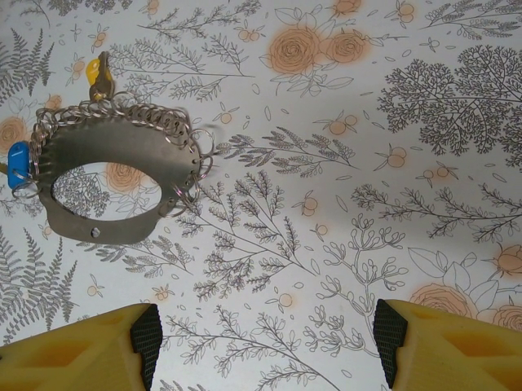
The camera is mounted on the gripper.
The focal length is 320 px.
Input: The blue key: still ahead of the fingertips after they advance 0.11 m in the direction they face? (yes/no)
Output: Yes.
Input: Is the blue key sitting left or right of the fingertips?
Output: Left.
